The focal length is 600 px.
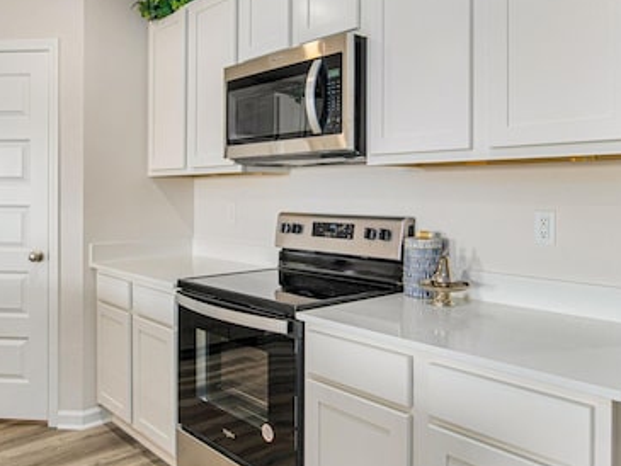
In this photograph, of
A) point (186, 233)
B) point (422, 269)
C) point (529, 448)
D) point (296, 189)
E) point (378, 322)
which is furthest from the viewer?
point (186, 233)

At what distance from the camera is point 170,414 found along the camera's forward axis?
250cm

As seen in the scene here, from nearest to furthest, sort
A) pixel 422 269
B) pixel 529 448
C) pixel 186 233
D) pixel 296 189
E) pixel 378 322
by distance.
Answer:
pixel 529 448 → pixel 378 322 → pixel 422 269 → pixel 296 189 → pixel 186 233

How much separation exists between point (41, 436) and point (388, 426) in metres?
2.22

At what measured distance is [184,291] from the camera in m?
2.36

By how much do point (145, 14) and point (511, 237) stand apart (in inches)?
90.0

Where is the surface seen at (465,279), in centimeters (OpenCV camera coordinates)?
(53, 16, 209)

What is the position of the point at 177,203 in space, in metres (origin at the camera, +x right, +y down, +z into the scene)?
(-0.77, -0.17, 3.48)

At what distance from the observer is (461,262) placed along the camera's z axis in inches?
83.2

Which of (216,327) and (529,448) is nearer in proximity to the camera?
(529,448)

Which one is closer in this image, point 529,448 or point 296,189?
point 529,448

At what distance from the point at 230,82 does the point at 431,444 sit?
1723 millimetres

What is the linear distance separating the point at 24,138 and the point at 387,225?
2056 millimetres

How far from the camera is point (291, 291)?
219cm

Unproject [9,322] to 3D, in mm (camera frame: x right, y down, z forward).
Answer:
(-1623, 481, 3167)

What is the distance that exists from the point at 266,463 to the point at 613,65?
1.54 meters

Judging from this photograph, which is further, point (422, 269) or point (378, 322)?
point (422, 269)

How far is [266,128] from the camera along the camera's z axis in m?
2.41

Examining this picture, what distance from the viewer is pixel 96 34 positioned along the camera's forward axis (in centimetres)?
318

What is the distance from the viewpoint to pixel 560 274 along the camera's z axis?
1.87 m

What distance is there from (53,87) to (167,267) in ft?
3.84

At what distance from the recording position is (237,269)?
2864 millimetres

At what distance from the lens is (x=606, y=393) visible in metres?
1.16
